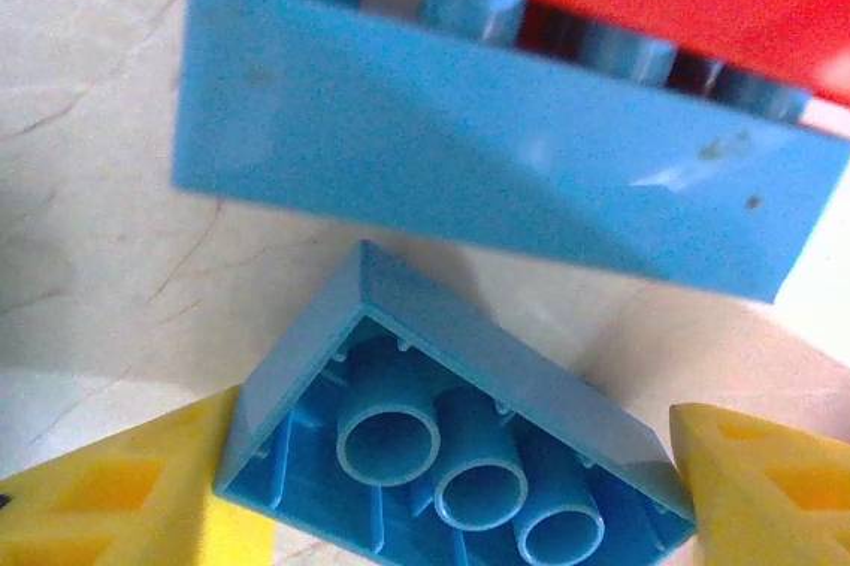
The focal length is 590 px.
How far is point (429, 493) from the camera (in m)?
0.084
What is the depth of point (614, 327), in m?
0.101
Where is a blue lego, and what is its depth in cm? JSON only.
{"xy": [323, 106], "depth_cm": 5.1}
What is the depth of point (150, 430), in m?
0.076
